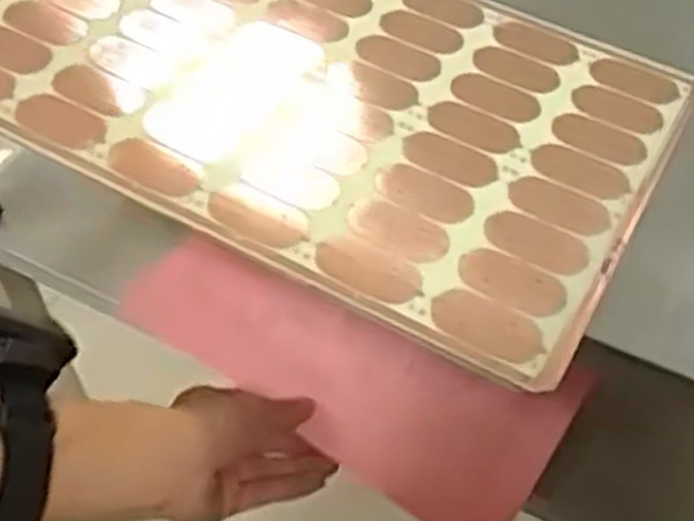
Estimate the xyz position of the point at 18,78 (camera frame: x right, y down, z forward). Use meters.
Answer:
(-0.196, -0.110, 0.591)

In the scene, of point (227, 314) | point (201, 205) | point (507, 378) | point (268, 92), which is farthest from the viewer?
point (227, 314)

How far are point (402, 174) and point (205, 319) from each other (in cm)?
20.4

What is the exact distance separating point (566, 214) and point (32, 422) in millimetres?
289

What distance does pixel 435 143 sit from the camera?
0.559 meters

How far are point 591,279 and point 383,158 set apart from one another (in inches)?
5.50

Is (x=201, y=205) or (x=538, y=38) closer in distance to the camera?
(x=201, y=205)

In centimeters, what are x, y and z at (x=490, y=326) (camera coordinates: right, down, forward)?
(7.2, 3.3, 47.7)

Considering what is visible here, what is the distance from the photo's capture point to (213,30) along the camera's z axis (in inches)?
24.56

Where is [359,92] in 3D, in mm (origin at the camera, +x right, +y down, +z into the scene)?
(8, -104, 589)

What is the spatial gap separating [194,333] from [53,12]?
230 mm

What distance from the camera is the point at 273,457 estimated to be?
620 millimetres

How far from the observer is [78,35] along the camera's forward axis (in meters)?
0.621

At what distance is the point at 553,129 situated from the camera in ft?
1.847

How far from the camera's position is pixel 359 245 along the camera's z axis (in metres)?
0.510

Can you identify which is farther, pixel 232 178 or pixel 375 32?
pixel 375 32

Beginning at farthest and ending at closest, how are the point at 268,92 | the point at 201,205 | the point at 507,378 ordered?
the point at 268,92, the point at 201,205, the point at 507,378

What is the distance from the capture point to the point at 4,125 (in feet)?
1.865

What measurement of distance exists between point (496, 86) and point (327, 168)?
4.98 inches

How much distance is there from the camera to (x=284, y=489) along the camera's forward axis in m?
0.609

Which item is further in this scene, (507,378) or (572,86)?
(572,86)

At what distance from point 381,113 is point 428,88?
1.36 inches

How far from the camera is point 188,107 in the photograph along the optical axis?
0.580 metres
